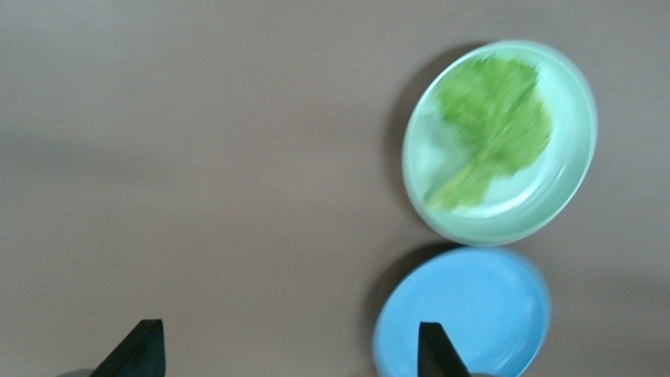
Is the lettuce near <491, 128> leftward or rightward of the gripper?
Right

From the tips of the fingers, how far is it to the green plate near <569, 179>?
Roughly 0.395 meters

tcp to the lettuce near <491, 128> along the approach axis, how far
Roughly 0.270 meters

Gripper frame: the lettuce near <491, 128>'s up/down offset from the tool axis?
0.093 meters up

